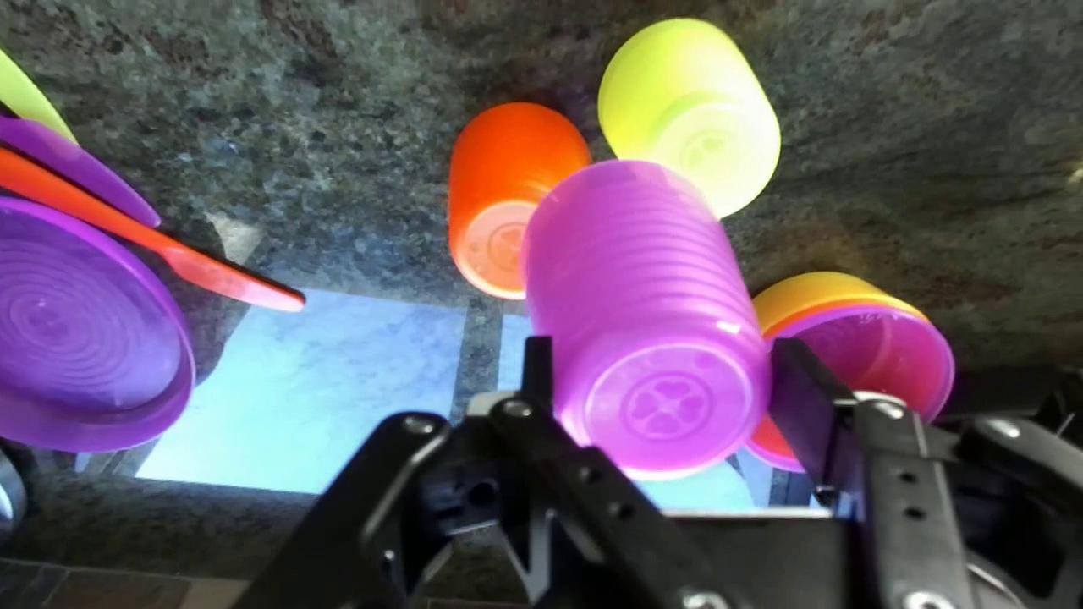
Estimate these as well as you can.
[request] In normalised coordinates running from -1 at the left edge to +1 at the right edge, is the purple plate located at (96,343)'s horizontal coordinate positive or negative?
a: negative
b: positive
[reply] a
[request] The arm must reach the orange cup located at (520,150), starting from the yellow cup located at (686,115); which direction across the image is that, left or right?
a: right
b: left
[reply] b
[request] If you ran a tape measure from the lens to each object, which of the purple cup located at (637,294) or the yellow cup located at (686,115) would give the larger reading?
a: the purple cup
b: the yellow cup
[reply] b
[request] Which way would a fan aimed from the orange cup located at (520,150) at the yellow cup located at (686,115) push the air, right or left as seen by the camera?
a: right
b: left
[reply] a
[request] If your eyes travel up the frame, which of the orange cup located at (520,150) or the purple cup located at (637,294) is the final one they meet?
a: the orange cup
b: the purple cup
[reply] a
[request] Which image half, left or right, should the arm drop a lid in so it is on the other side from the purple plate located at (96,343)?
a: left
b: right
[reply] b
